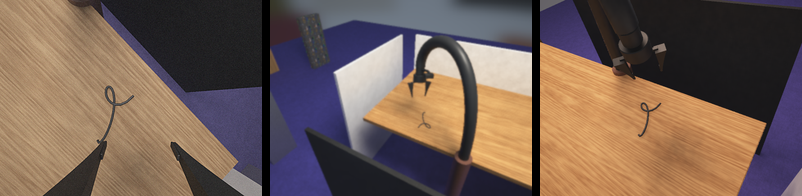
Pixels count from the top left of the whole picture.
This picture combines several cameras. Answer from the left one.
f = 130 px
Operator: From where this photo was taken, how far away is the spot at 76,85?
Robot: The spot at 76,85 sits about 33.2cm away.
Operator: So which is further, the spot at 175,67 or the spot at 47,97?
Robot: The spot at 175,67 is deeper.
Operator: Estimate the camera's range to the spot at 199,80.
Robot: Somewhere near 86.2cm.
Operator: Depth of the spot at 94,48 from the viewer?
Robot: It's about 33.6cm away.
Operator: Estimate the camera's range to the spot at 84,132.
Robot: 33.5cm, roughly.
